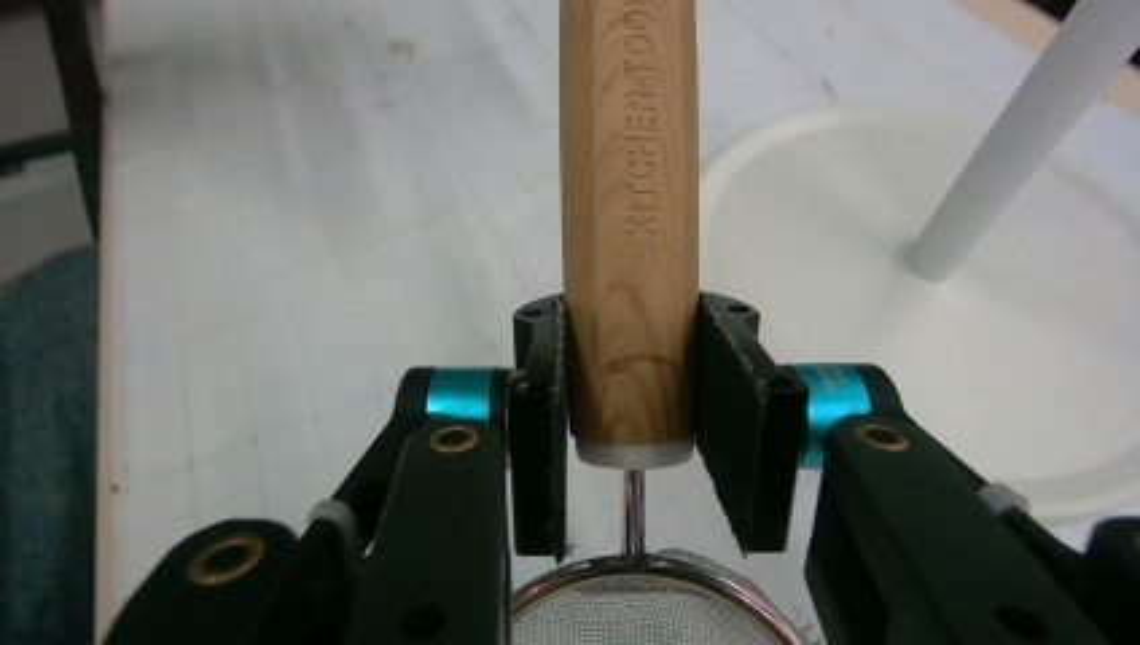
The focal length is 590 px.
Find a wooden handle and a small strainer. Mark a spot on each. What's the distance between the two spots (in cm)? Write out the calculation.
Wooden handle: at (627, 36), depth ~ 9.3 cm
Small strainer: at (638, 597), depth ~ 9.0 cm
Offset in the image plane ~ 8.9 cm
Depth offset = 9.3 - 9.0 = 0.3 cm
Straight-line distance = sqrt(offset in the image plane**2 + depth offset**2) = sqrt(8.9**2 + 0.3**2) = 8.9 cm
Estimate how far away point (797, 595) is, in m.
0.185
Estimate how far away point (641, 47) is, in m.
0.093
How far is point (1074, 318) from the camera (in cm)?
22.6
